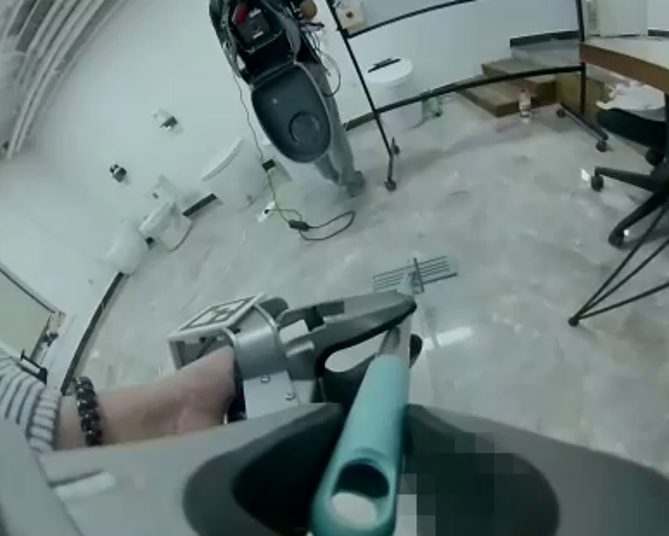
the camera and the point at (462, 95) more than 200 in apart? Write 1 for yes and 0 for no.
0
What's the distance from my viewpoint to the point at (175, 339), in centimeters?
20 cm
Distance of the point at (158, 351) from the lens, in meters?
1.71 m
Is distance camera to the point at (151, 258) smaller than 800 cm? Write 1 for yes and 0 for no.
1
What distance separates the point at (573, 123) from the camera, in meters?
1.15 m
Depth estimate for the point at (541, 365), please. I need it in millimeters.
588 mm
